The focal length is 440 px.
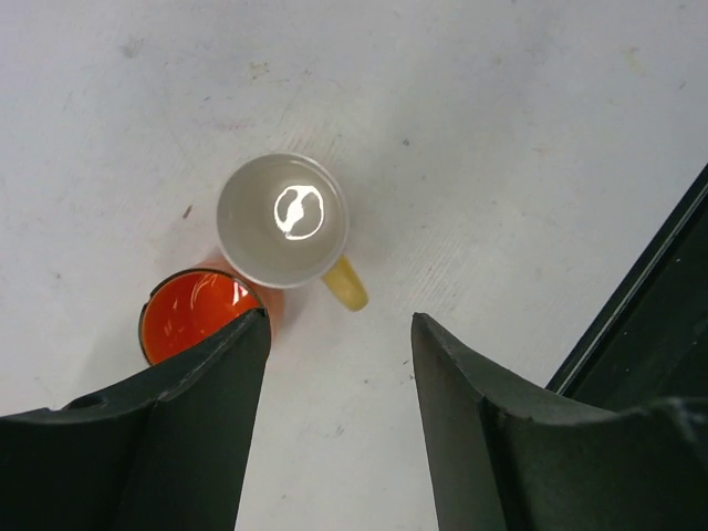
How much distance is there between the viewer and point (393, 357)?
379 mm

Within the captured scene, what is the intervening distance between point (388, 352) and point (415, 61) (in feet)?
0.78

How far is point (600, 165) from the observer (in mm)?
351

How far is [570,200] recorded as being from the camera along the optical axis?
35.6 cm

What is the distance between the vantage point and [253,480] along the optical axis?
15.72 inches

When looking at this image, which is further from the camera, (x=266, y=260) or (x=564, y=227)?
(x=564, y=227)

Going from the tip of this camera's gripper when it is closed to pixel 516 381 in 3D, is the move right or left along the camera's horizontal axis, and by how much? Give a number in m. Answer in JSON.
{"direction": "right", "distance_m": 0.038}

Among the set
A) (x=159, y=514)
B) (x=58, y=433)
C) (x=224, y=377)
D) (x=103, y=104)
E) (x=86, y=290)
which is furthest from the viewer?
(x=86, y=290)

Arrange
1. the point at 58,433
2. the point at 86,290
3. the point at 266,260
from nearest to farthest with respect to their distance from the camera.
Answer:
the point at 58,433
the point at 266,260
the point at 86,290

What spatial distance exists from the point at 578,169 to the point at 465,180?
3.66 inches

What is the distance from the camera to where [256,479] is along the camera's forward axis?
0.40m

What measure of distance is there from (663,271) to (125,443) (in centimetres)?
43.0

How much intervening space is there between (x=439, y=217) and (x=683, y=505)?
0.33 meters

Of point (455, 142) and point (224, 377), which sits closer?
point (224, 377)

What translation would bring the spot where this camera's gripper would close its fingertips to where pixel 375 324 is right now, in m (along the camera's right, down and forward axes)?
(0.025, 0.029, 0.223)

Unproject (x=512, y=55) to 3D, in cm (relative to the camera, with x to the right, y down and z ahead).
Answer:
(12.5, -16.6, 33.4)

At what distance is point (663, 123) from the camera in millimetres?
345

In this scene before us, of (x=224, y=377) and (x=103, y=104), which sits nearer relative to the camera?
(x=224, y=377)

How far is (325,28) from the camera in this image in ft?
1.08

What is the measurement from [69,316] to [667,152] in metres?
0.52

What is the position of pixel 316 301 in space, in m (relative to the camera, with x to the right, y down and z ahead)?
(-0.029, 0.026, 0.368)

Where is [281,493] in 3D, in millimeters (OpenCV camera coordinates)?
(-65, 208, 402)

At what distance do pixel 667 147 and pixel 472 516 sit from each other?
38.6 cm

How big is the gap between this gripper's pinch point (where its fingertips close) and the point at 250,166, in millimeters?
139

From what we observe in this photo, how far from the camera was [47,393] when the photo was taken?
14.91 inches

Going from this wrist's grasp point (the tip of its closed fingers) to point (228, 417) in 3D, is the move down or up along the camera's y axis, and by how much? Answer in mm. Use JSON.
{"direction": "down", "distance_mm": 19}

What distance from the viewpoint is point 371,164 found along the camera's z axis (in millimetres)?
348
